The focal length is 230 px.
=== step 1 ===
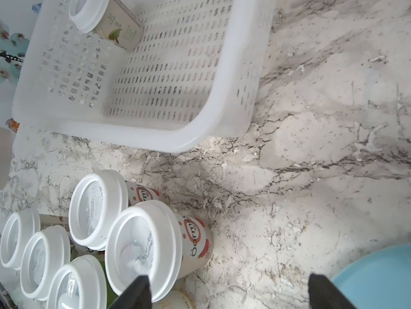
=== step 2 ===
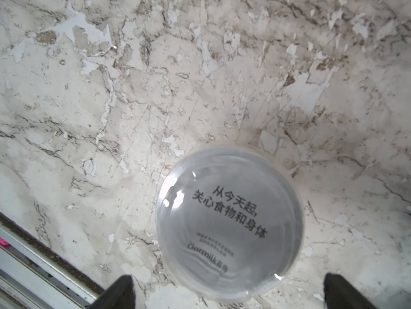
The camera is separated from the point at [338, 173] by one hundred forty-four millimetres.
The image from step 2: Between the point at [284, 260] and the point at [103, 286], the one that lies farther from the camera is the point at [103, 286].
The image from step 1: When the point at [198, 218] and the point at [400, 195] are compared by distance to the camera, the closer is the point at [400, 195].
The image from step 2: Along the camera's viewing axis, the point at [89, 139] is one hundred eighty-eight millimetres out.
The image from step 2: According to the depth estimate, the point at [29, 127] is two hundred one millimetres from the camera.
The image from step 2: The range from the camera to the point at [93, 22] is one hundred seventy-one millimetres.
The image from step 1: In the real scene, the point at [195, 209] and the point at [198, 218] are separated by fifteen millimetres, point to point.
